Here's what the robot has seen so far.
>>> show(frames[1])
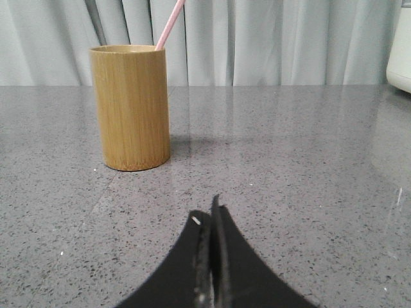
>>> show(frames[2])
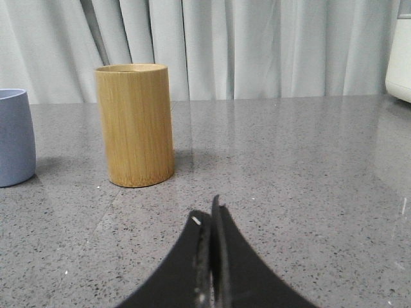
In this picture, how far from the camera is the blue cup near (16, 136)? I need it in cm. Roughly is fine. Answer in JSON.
{"estimate_cm": 36}
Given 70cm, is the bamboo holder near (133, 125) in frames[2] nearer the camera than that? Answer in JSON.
{"estimate": true}
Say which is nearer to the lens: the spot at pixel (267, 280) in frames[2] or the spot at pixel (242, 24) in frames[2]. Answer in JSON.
{"estimate": "spot at pixel (267, 280) in frames[2]"}
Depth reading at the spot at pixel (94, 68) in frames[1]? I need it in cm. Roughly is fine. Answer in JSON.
{"estimate_cm": 33}
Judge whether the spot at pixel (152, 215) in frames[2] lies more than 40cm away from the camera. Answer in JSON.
{"estimate": false}
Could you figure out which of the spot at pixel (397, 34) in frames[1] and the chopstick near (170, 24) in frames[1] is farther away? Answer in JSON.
{"estimate": "spot at pixel (397, 34) in frames[1]"}
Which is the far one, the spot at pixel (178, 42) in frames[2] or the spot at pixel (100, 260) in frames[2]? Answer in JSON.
{"estimate": "spot at pixel (178, 42) in frames[2]"}
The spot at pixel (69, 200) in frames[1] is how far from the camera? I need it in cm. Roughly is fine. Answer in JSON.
{"estimate_cm": 31}
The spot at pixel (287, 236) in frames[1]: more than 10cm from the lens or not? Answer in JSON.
{"estimate": true}
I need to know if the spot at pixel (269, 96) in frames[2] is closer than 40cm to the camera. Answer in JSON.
{"estimate": false}
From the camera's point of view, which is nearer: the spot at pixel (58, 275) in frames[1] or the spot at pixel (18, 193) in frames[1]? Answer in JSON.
{"estimate": "spot at pixel (58, 275) in frames[1]"}
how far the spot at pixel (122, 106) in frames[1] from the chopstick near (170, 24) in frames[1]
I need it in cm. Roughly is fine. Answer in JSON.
{"estimate_cm": 10}
